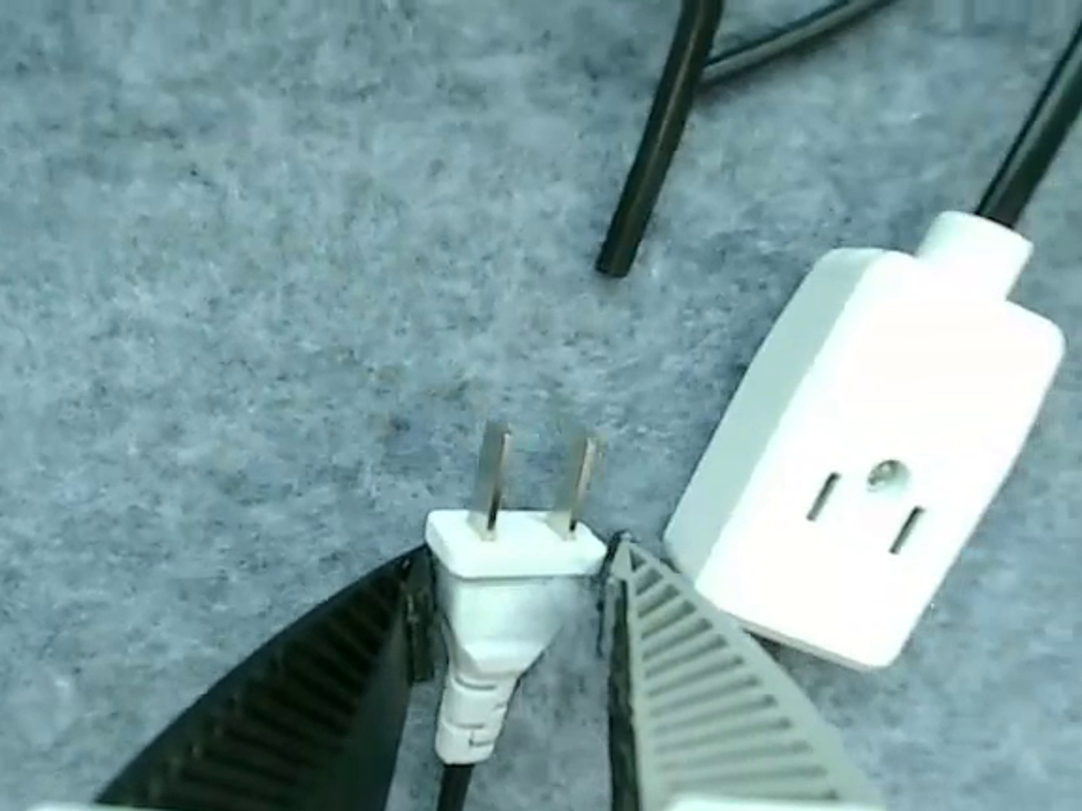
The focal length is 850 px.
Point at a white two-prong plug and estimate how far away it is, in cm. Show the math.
Location: (513, 570)
Edge pixels: (438, 596), (583, 590)
Apparent size = √((583 − 438)² + (596 − 590)²) = 145 px
Actual size ≈ 2.0 cm
Distance = focal length × actual size ÷ apparent size = 850 × 2.0 ÷ 145 = 11.7 cm
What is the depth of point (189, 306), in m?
0.120
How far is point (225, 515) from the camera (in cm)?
12.7
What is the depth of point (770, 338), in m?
0.117
